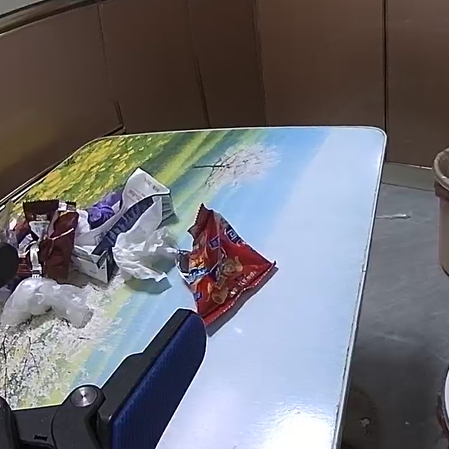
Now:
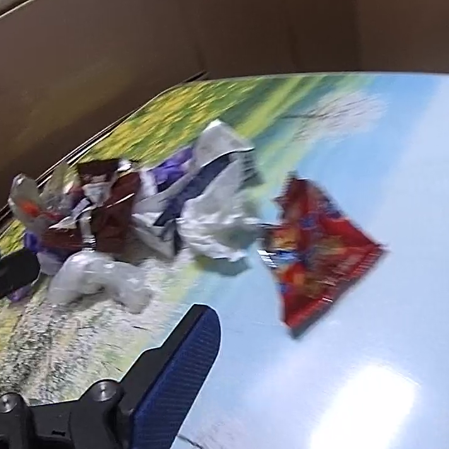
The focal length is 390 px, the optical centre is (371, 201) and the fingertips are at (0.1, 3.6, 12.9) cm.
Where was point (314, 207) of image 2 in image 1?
[219, 233]
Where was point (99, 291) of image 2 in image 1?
[47, 312]
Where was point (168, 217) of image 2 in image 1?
[103, 248]
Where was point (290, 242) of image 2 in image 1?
[200, 262]
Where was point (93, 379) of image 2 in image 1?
[46, 382]
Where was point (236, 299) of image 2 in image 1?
[159, 312]
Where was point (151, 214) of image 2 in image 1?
[88, 247]
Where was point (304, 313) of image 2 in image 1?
[214, 317]
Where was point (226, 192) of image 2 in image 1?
[150, 227]
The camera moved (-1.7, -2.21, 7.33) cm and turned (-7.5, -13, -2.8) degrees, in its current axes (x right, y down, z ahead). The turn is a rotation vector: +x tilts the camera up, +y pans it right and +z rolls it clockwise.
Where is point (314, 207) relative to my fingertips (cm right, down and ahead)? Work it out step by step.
Same point in image 1: (219, 233)
Lens distortion: small
Corrected for the turn = (219, 233) rotated by (7.5, 13, 2.8) degrees = (314, 176)
Parallax in y = 176 - 207 = -31 px
Pixels from centre = 176 - 201 = -25 px
Depth = (focal length * move down - pixels from centre * move ahead) / parallax = (390 * (-2.21) - (-25) * 7.33) / (-31) = (-861.9 - (-183.25)) / (-31) = -678.65 / (-31) = 21.9 cm
Right of the camera = (x - centre x) * depth / focal length = (314 - 371) * 21.9 / 390 = -3.2 cm
Down from the camera = (y - centre y) * depth / focal length = (207 - 201) * 21.9 / 390 = 0.3 cm
From the fingertips = (right, down, depth) - fingertips = (-3.2, 0.3, 21.9) - (0.1, 3.6, 12.9) = (-3.3, -3.3, 9.0) cm
Between the fingers? no
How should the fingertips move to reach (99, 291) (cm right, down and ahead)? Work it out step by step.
Same point in image 1: (47, 312)
Lens distortion: too large to triangulate
Depth by eye: about 26.2 cm
Right of the camera: about -22.7 cm
Down from the camera: about 7.5 cm
From the fingertips = (right, down, depth) - fingertips = (-22.7, 7.5, 26.2) - (0.1, 3.6, 12.9) = (-22.8, 3.9, 13.3) cm
Between the fingers? no
